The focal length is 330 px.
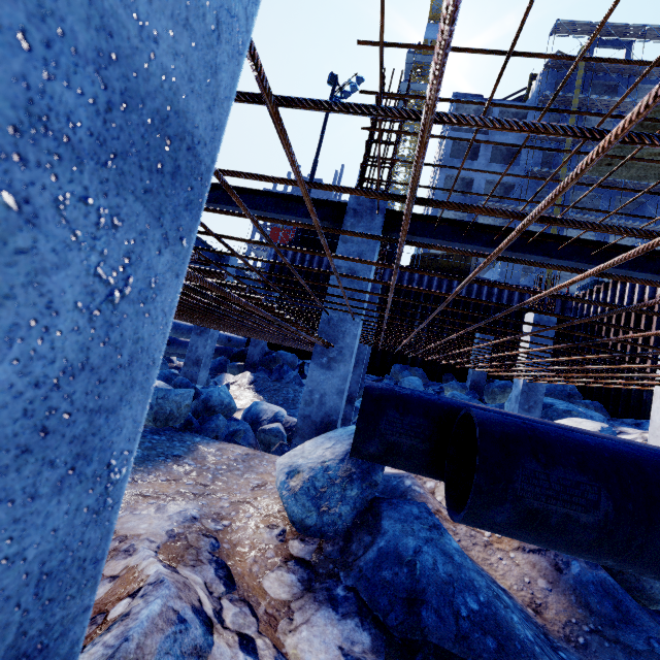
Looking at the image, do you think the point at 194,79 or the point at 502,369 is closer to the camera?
the point at 194,79

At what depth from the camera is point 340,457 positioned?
10.3 feet

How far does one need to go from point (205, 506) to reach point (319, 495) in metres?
1.07

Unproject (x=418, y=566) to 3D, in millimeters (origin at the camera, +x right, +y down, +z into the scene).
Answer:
(658, 1766, 2463)

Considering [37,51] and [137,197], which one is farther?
[137,197]

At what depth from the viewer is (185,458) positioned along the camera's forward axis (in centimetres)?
426

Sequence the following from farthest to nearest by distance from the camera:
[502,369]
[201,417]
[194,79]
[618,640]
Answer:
[502,369] → [201,417] → [618,640] → [194,79]

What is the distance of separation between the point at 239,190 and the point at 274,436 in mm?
4713

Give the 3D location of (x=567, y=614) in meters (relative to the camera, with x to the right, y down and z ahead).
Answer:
(1.98, 2.36, 2.75)

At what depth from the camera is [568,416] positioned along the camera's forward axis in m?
9.04

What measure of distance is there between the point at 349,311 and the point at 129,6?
4.27 m

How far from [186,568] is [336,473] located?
136cm

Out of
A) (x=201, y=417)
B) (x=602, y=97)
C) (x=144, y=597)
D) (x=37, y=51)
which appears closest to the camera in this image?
(x=37, y=51)

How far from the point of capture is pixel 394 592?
237 cm

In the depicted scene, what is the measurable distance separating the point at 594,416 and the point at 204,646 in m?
12.2

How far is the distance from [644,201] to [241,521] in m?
45.4

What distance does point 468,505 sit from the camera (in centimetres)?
178

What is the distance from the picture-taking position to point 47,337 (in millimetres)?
370

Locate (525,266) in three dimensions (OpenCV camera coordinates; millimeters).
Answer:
(20245, -6570, 34188)

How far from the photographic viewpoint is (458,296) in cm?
266

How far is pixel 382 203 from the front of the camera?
16.9 ft

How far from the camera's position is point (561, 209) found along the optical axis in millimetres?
32219

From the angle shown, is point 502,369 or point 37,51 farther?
point 502,369
